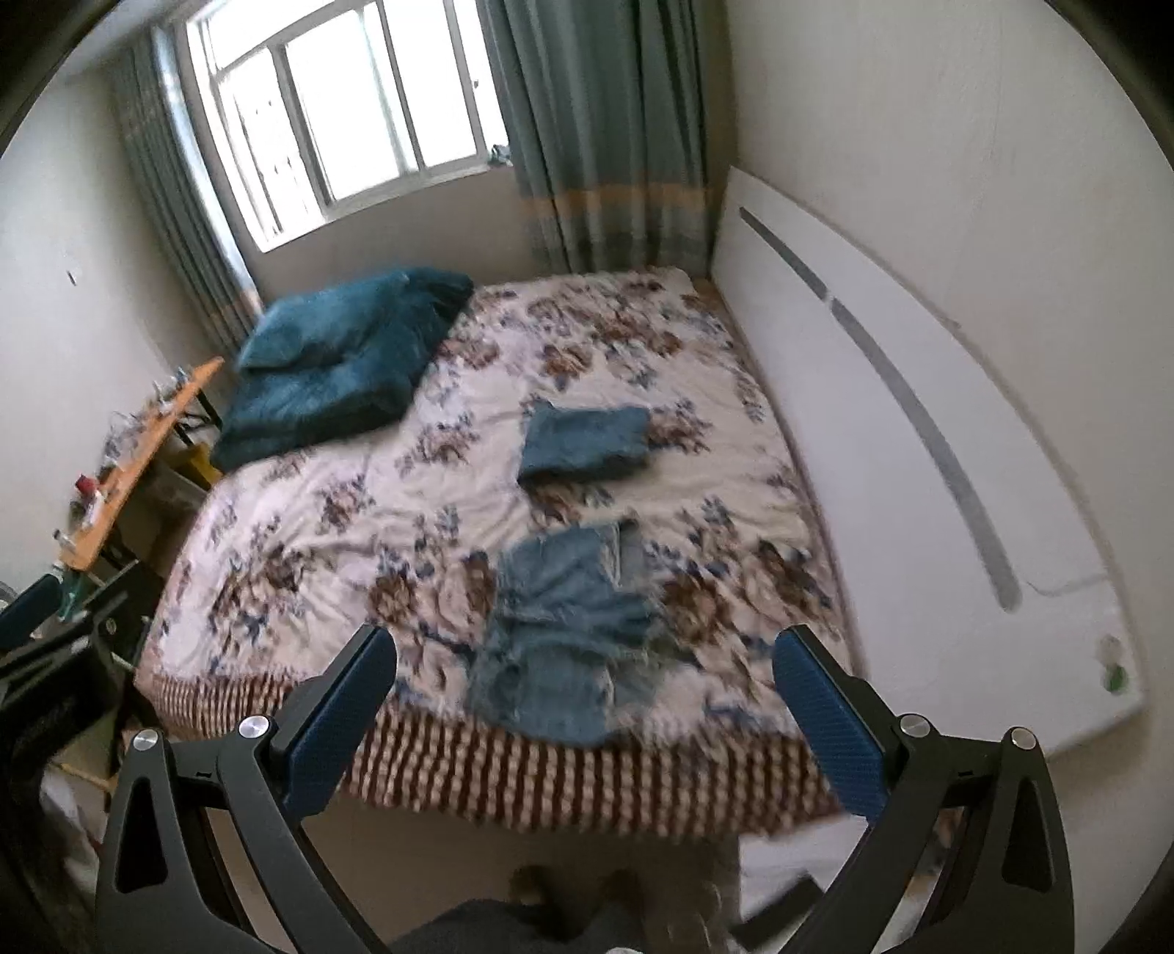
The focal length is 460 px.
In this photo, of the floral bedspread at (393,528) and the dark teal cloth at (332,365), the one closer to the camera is the floral bedspread.
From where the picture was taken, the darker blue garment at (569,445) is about 1.039 m away.
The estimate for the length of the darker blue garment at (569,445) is 0.290 m.
